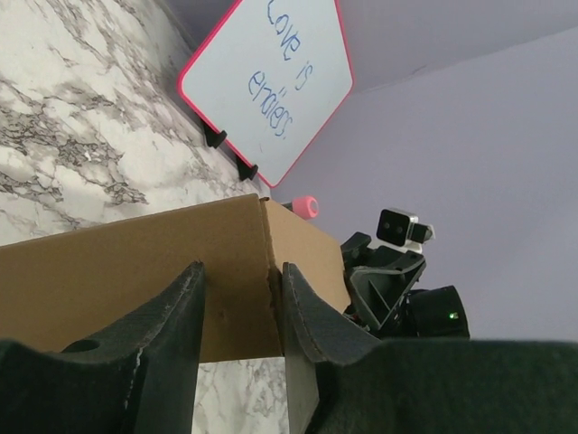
how much farther the spot at x=211, y=90 is than the spot at x=18, y=193 ... 29.7 cm
how much farther the spot at x=290, y=93 is than the spot at x=213, y=193 ... 10.4 cm
how much farther the spot at x=478, y=198 is than the spot at x=144, y=166 ... 46.9 cm
camera-to-spot at x=489, y=28 distance ... 83.7 cm
3D dist the spot at x=489, y=28 to the spot at x=18, y=193 ... 91.5 cm
measured distance the spot at x=290, y=93 to the spot at x=213, y=193 ... 24.3 cm
